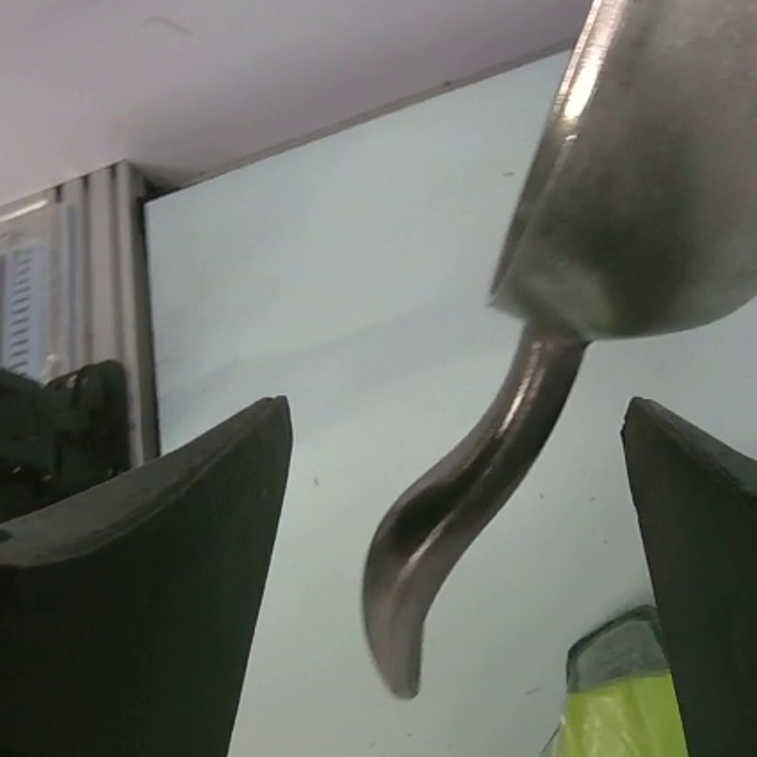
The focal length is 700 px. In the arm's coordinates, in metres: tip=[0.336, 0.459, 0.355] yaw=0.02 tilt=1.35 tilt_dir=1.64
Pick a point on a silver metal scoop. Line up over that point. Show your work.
Silver metal scoop: pixel (752, 27)
Where the gripper would land: (562, 586)
Offset right in the image ~ 0.055 m
Offset up in the image ~ 0.027 m
Image right, in the arm's axes = (cos(yaw), sin(yaw)) = (cos(0.02), sin(0.02)) = (1.000, 0.020)
Image up, in the arm's axes = (-sin(yaw), cos(yaw)) = (-0.020, 1.000)
Move = offset right * image right + offset up * image up = 0.055 * (1.000, 0.020) + 0.027 * (-0.020, 1.000) = (0.054, 0.028) m
New position = tip + move = (0.336, 0.459) + (0.054, 0.028) = (0.390, 0.487) m
Length of the move = sqrt(0.054**2 + 0.028**2) = 0.061 m
Already lined up (within 0.02 m)? 0.061 >= 0.02, so no
